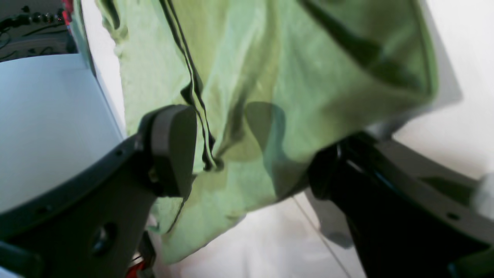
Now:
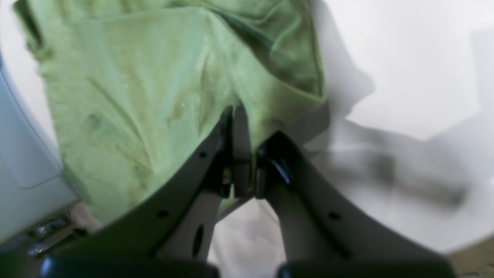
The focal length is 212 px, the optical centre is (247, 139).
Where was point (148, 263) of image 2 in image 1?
on the gripper
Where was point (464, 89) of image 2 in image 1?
out of view
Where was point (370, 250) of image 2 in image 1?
on the gripper
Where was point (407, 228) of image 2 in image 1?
out of view
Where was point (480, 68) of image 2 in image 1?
out of view
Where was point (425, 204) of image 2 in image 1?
out of view
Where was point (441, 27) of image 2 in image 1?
out of view
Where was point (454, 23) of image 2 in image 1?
out of view
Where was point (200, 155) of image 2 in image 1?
on the gripper
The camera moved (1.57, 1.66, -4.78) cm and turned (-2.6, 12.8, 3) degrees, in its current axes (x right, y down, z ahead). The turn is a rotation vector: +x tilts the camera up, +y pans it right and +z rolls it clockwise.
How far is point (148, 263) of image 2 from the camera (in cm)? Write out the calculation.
Match in image 1: it moves with the camera, so can't triangulate
Depth ≈ 3.8 cm
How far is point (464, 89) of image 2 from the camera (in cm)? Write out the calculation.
Match in image 1: out of view, so can't triangulate
Depth ≈ 8.7 cm
